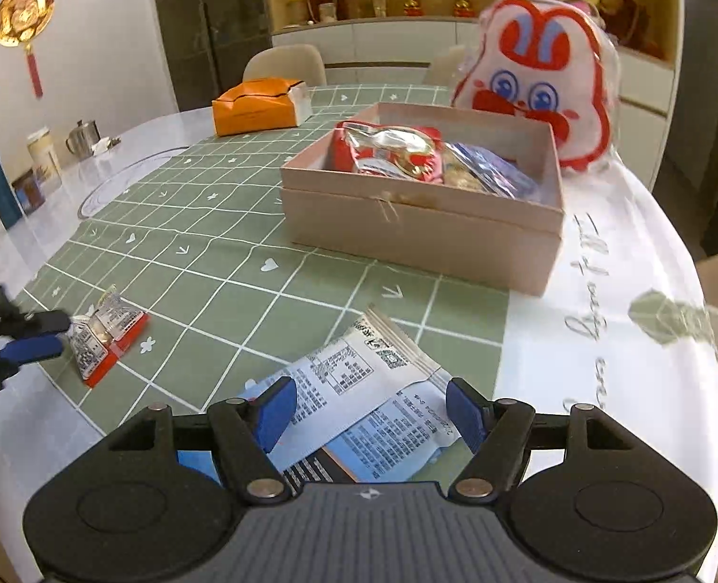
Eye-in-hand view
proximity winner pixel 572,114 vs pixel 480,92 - Pixel 572,114.
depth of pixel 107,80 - 128.1 centimetres.
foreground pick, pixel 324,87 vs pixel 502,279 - Pixel 502,279.
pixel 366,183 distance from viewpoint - 21.5 centimetres.
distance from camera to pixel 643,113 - 84.3 centimetres.
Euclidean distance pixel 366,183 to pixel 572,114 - 26.0 centimetres.
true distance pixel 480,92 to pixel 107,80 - 200.9 centimetres.
